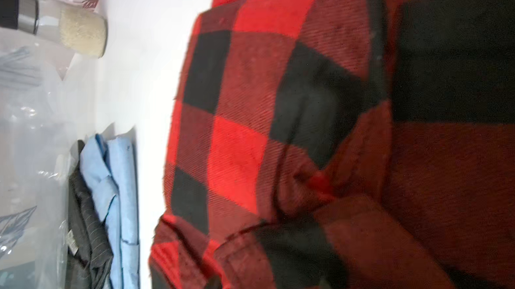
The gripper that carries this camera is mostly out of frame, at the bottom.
- In this image, how far are the gripper's fingertips from the red-and-black checked folded shirt at pixel <257, 135>? Round it. Use a full sentence.
- The straight-line distance between the gripper tips and the red-and-black checked folded shirt at pixel <257, 135> is 6 cm.
